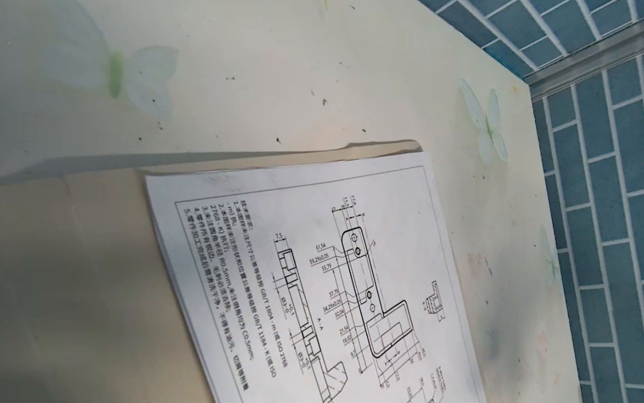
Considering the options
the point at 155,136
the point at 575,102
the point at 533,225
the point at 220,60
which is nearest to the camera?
the point at 155,136

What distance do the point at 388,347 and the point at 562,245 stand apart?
530 mm

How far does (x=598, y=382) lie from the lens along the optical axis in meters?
0.522

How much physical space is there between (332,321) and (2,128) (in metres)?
0.141

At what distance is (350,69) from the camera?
24.7 cm

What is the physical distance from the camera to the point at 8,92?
119mm

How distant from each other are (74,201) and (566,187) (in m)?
0.679

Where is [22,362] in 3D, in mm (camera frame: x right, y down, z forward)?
(-82, 42, 97)

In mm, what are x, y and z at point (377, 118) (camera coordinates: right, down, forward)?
(40, -51, 258)

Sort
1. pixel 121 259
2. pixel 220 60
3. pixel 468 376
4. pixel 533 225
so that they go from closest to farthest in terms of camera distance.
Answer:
1. pixel 121 259
2. pixel 220 60
3. pixel 468 376
4. pixel 533 225

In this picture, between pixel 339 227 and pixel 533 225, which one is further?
pixel 533 225

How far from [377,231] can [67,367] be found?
16.8cm

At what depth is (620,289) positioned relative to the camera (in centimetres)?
51.6

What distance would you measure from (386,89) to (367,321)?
0.525ft

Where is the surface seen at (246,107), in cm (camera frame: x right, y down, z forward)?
(-3.4, -3.9, 17.9)

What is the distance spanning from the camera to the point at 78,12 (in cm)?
14.0

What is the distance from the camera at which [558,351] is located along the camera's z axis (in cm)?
44.3

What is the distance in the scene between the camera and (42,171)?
11.8 cm

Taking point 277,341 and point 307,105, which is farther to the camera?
point 307,105

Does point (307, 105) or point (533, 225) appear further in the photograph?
point (533, 225)

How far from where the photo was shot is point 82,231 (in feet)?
0.386

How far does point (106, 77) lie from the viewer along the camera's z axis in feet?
0.459

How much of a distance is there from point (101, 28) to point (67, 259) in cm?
7.8
